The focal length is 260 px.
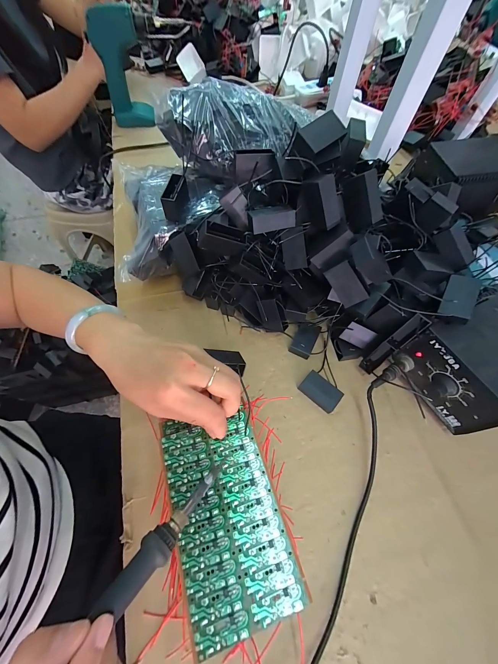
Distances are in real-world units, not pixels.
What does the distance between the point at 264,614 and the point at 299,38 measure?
1.099 m

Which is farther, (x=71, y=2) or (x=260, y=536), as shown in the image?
(x=71, y=2)

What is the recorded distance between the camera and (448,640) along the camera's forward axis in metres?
0.234

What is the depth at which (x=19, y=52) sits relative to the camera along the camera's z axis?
0.601 m

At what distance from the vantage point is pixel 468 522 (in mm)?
273

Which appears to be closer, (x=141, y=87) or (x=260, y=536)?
(x=260, y=536)

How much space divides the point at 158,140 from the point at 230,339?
1.635ft

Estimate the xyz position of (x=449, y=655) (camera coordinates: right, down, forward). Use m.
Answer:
(0.179, 0.289, 0.229)

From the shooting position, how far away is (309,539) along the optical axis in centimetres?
26.4

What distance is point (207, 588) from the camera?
0.205 meters

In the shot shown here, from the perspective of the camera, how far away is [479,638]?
0.773 ft

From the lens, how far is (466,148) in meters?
0.465

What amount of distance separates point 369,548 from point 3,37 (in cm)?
115.0

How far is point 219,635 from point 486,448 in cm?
34.0

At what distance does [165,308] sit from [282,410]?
0.718 feet

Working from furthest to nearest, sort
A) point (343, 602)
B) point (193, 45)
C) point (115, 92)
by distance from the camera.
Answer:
1. point (193, 45)
2. point (115, 92)
3. point (343, 602)

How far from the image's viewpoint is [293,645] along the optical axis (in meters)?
0.228

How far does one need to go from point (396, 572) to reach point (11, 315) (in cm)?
49.5

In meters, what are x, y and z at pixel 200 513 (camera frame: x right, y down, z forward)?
(-0.043, 0.162, 0.229)

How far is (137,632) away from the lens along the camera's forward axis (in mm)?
226

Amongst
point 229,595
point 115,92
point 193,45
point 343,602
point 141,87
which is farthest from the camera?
point 141,87

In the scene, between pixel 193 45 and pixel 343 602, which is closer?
pixel 343 602

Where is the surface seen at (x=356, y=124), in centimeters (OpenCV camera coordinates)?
(11.9, -22.8, 28.4)
